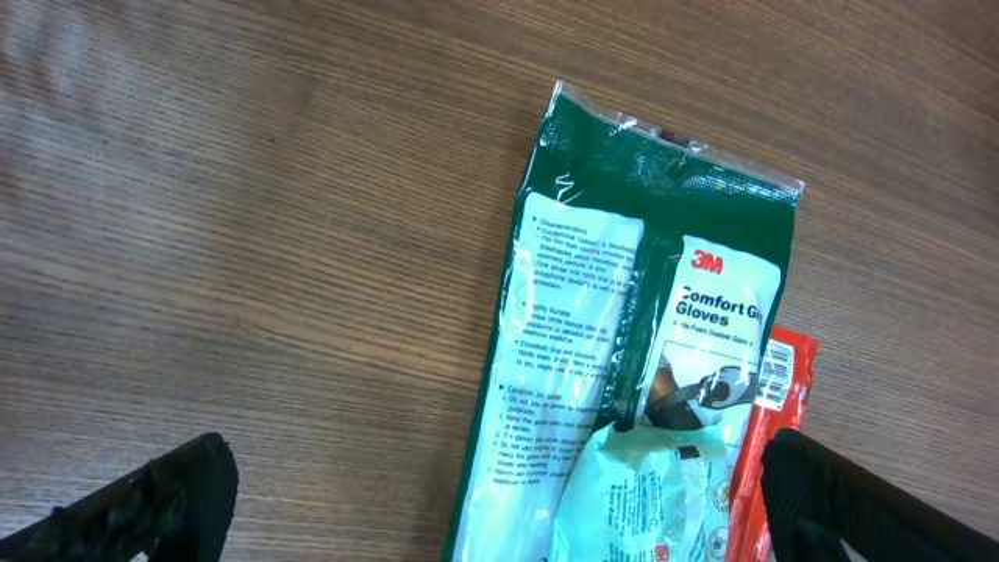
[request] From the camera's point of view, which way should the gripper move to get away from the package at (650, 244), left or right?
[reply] Left
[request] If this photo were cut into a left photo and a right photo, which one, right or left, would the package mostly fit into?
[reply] Right
